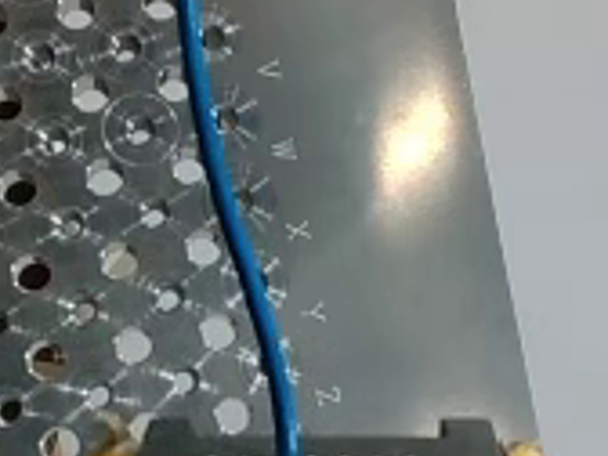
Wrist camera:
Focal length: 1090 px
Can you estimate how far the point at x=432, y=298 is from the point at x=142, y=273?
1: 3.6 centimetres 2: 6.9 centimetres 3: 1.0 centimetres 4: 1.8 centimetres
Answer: 2
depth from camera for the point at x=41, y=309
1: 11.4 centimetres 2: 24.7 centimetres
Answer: 2
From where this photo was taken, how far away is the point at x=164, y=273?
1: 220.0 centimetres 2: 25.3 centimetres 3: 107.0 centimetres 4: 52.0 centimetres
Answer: 2
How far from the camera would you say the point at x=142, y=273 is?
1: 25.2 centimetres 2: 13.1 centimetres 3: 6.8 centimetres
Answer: 1
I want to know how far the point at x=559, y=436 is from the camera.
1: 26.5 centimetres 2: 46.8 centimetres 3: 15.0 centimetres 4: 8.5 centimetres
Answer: 1
